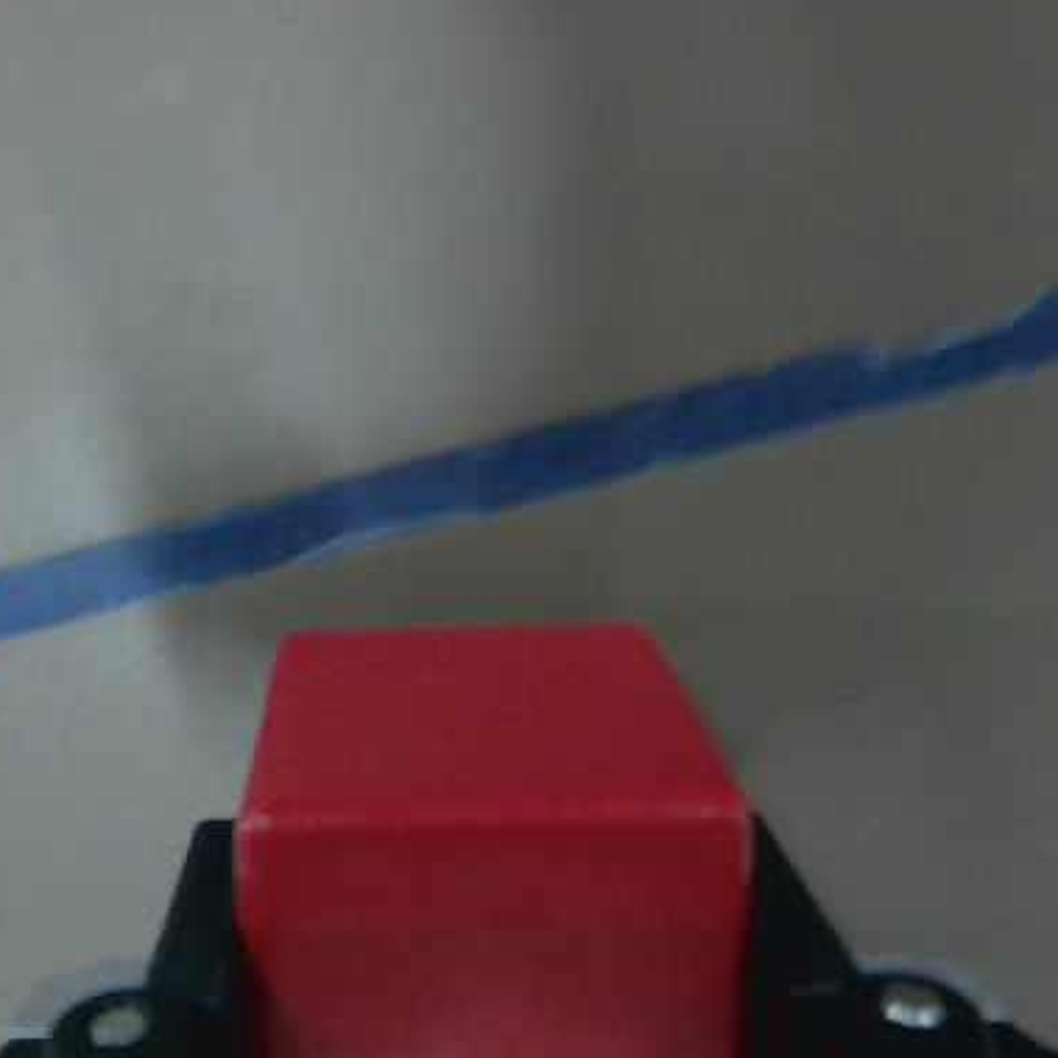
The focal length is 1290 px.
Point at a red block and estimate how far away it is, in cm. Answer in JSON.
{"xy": [492, 836], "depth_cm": 12.0}
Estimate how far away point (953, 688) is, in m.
0.18
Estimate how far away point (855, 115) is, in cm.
17.0
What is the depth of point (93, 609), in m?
0.19
